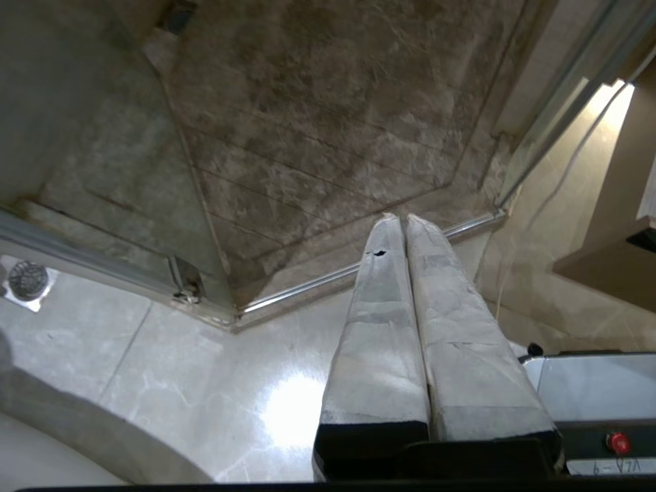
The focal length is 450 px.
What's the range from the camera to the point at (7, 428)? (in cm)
82.8

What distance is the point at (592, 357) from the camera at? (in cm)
59.5

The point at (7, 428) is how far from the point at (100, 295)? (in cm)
26.7

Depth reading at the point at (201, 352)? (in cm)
87.8

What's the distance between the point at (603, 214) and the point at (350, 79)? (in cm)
61.2

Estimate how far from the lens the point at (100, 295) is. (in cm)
92.2

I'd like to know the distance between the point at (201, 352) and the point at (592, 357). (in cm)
67.7

